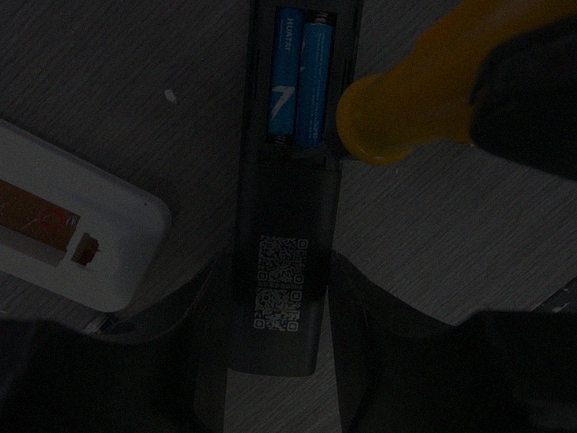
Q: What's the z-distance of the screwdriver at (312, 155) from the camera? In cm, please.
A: Roughly 12.6 cm.
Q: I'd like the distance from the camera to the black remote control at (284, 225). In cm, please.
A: The black remote control at (284, 225) sits about 13.4 cm away.
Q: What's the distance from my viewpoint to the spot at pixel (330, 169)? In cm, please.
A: Maybe 13.1 cm.
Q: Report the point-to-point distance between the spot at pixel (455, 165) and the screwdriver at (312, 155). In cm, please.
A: That's roughly 7.0 cm.
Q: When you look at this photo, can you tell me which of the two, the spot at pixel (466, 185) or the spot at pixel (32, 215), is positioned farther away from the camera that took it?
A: The spot at pixel (466, 185), it's more distant.
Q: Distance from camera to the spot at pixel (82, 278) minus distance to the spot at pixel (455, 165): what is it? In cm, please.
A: Approximately -2.8 cm.
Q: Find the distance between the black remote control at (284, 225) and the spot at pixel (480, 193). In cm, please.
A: I'd say 9.2 cm.
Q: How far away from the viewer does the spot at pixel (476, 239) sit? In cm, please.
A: Estimated at 16.4 cm.
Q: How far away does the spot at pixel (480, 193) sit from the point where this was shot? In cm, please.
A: Maybe 15.8 cm.
